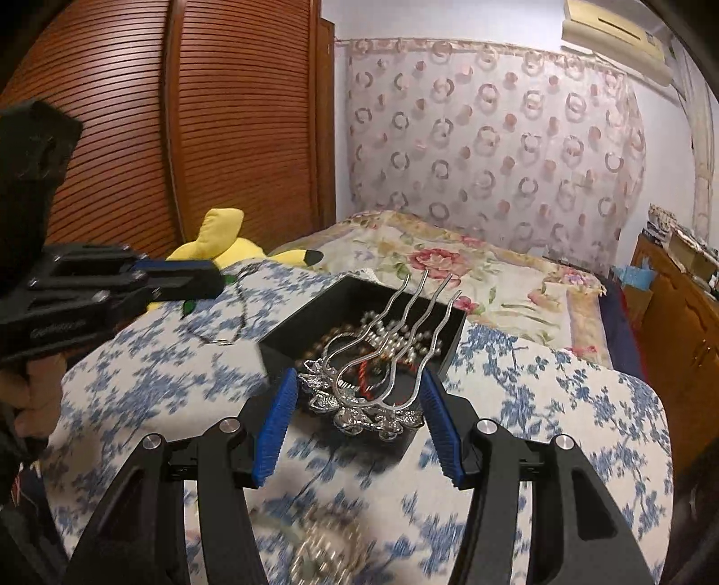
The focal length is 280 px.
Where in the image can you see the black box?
(450, 342)

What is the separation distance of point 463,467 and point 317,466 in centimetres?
14.3

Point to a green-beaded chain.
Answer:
(224, 315)

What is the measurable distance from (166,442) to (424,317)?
23.1 cm

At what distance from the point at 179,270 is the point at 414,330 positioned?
0.692 ft

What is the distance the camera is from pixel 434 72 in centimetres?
139.4

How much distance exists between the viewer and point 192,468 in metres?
0.061

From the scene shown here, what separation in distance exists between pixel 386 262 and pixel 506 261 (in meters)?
0.552

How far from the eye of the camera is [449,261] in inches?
42.66

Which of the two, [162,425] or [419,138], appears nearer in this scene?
[162,425]

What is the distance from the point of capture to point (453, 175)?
1.751m

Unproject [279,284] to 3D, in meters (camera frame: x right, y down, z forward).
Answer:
(-0.111, -0.027, 0.384)

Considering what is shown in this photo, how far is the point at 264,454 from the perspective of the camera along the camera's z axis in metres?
0.070

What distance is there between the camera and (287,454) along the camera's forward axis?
0.180 metres

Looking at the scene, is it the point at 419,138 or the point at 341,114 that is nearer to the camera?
the point at 419,138

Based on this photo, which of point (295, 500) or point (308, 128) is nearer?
point (295, 500)

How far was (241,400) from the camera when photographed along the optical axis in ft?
0.719

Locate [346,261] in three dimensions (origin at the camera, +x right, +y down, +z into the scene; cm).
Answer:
(-4.3, -15.5, 100.6)

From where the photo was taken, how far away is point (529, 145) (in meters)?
1.359
